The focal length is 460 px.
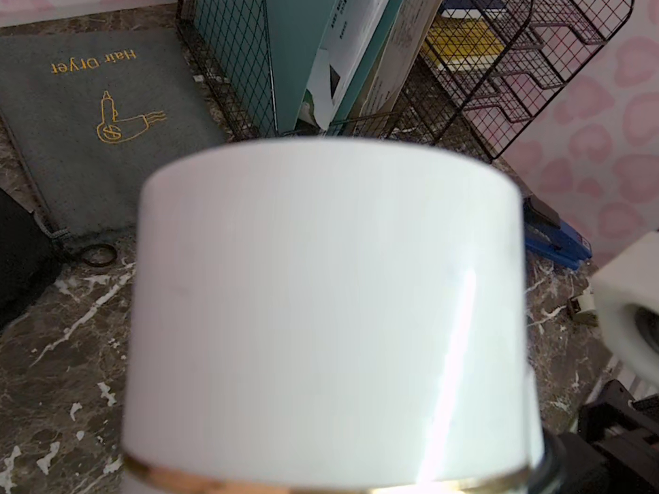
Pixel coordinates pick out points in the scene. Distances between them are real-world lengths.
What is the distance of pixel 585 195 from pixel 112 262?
28.04 inches

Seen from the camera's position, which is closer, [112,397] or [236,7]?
[112,397]

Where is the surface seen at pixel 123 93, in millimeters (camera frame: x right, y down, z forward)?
(-220, -151, 491)

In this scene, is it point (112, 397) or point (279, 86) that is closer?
point (112, 397)

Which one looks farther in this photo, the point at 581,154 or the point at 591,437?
the point at 581,154

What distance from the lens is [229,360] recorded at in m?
0.06

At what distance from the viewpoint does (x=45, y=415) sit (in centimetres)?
32.9

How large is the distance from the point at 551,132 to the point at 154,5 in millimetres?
620

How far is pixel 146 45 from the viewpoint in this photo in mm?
530

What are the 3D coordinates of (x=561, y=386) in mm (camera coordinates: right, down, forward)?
(277, 159, 547)

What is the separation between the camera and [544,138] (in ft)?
2.55

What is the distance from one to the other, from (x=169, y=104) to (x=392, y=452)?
1.654 feet

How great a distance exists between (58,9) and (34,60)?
0.11 meters

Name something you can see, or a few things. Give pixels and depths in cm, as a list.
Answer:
- grey pouch (97, 99): 47.9 cm

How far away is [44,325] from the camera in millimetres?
359

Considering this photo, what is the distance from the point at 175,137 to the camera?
48.1cm

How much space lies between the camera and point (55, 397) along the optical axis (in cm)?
33.7

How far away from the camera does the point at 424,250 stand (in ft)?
0.19
